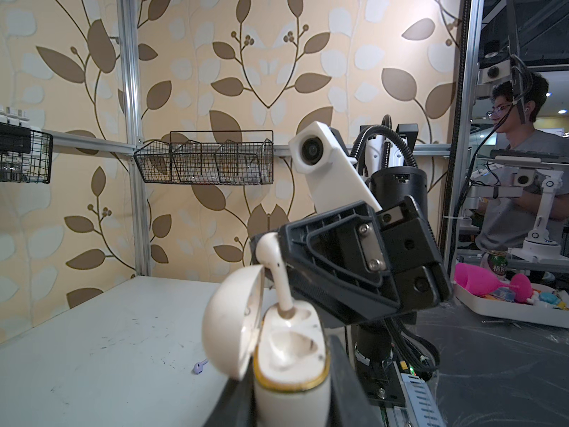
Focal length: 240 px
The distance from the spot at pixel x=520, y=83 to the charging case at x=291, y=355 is 779 millimeters.
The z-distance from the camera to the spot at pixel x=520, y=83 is 527 millimeters.
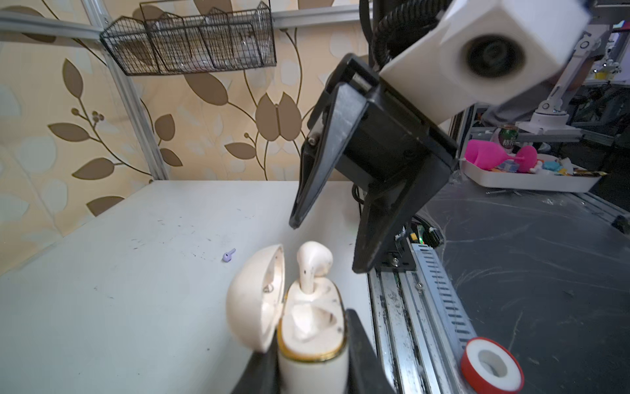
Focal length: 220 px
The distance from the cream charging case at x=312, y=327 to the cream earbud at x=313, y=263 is 31 millimeters.
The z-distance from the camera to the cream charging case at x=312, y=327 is 70 millimeters.
